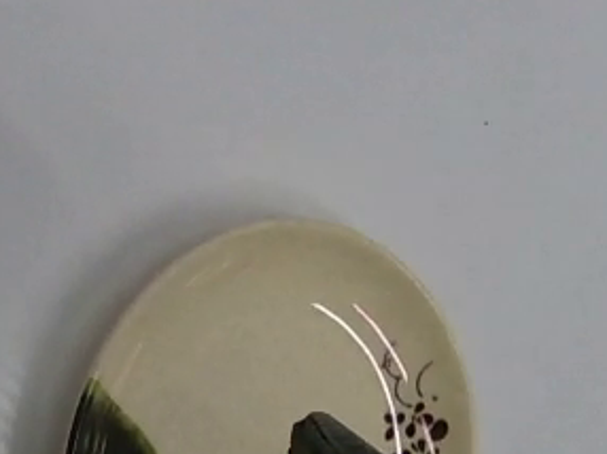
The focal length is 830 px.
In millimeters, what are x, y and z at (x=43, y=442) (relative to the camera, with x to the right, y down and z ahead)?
(-67, 56, 205)

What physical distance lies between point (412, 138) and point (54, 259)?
14.0 cm

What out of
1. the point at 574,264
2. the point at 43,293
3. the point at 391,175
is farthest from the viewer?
the point at 574,264

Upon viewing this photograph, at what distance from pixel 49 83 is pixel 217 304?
7.7 cm

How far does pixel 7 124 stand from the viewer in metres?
0.209

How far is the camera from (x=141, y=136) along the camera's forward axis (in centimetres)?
23.3

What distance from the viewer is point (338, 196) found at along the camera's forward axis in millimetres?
278

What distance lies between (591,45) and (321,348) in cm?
19.0

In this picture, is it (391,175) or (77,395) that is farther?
(391,175)

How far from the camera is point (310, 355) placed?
261 mm

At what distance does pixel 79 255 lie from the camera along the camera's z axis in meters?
0.218

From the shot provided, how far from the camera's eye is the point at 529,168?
34.2 cm

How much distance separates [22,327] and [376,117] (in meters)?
0.142

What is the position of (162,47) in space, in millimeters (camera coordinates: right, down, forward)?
(-40, -51, 241)

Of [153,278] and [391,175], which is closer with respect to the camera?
[153,278]

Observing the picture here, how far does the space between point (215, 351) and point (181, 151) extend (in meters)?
0.058

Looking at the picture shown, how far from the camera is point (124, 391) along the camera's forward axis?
21.7 centimetres

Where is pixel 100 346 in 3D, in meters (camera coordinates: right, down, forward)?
(-0.053, 0.031, 0.212)

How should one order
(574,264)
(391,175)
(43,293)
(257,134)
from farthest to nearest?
(574,264) → (391,175) → (257,134) → (43,293)

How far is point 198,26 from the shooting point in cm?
24.9

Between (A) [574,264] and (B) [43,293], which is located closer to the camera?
(B) [43,293]

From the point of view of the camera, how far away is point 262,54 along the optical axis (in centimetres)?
26.4

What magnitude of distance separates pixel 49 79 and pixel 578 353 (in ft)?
0.789
